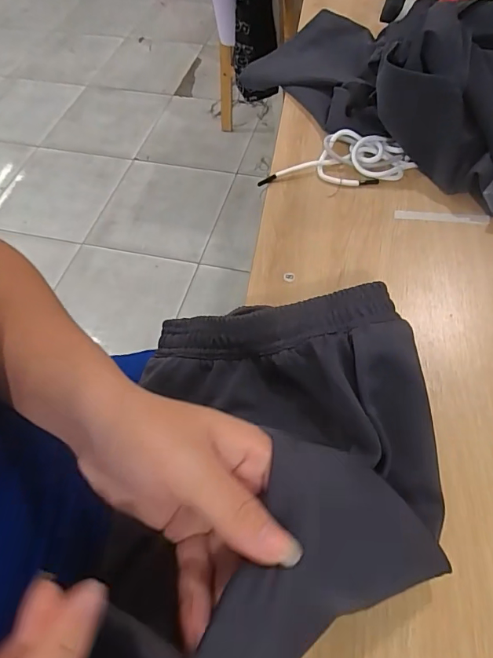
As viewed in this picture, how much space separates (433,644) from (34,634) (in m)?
0.238

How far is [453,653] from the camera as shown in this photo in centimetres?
28.9

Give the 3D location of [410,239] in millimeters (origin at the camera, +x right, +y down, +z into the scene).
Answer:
(172, -95, 437)

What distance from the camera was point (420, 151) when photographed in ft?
1.508

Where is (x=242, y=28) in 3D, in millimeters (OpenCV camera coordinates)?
(-12, -779, 1053)

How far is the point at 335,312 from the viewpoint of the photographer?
338mm

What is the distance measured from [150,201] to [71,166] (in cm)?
39.8

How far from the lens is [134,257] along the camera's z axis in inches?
56.83

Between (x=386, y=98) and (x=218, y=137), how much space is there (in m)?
1.320

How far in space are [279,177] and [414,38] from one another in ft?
0.670

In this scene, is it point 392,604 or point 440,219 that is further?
point 440,219

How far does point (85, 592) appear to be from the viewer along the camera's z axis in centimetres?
19.3

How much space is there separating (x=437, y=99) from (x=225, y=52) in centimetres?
133.2

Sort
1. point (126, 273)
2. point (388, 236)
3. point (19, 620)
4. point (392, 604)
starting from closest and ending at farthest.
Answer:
point (19, 620) → point (392, 604) → point (388, 236) → point (126, 273)

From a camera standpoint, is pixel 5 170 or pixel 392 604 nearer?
pixel 392 604

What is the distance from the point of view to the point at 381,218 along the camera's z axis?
1.470ft

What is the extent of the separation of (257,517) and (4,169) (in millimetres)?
1953

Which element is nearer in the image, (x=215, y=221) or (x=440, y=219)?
(x=440, y=219)

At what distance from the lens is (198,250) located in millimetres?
1398

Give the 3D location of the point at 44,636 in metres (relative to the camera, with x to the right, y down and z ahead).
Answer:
(-0.070, 0.107, 0.182)

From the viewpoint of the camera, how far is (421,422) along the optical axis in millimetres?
319

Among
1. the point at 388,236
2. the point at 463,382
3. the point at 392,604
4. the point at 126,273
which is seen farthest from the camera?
the point at 126,273

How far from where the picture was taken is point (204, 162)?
1.597 metres
